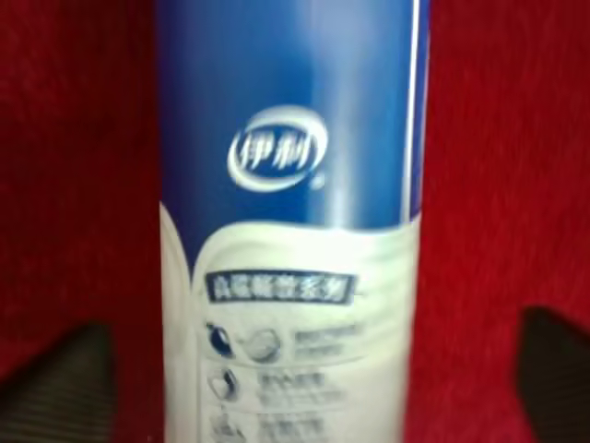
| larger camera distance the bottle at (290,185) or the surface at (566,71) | The surface at (566,71). |
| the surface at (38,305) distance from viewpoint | 5.2 inches. |
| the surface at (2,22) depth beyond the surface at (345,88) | 1.3 inches. |
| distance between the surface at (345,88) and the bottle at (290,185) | 0.6 inches. |
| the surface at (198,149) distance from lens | 3.3 inches. |
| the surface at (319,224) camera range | 3.3 inches. |
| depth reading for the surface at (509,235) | 5.8 inches. |
